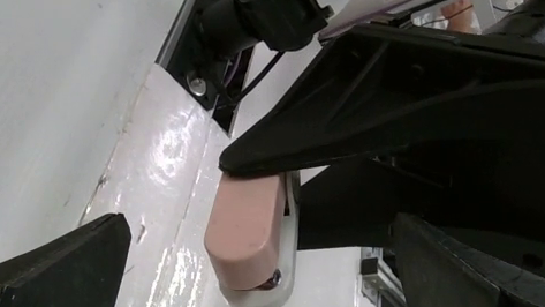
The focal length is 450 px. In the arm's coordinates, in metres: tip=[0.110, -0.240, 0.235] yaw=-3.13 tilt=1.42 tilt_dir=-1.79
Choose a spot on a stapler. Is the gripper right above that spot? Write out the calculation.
Stapler: pixel (249, 236)
Spot straight below the gripper: (259, 221)
Offset right in the image ≈ -0.007 m
Offset up in the image ≈ -0.006 m
Image right, in the arm's axes = (cos(yaw), sin(yaw)) = (cos(-3.13), sin(-3.13)) = (-1.000, -0.012)
Image up, in the arm's axes = (-sin(yaw), cos(yaw)) = (0.012, -1.000)
Move = offset right * image right + offset up * image up = -0.007 * (-1.000, -0.012) + (-0.006) * (0.012, -1.000) = (0.007, 0.006) m
Goal = tip + move = (0.110, -0.240) + (0.007, 0.006) = (0.117, -0.234) m
Distance to move = sqrt(0.007^2 + 0.006^2) = 0.009 m
Lined up (within 0.02 m)? 0.009 < 0.02, so yes
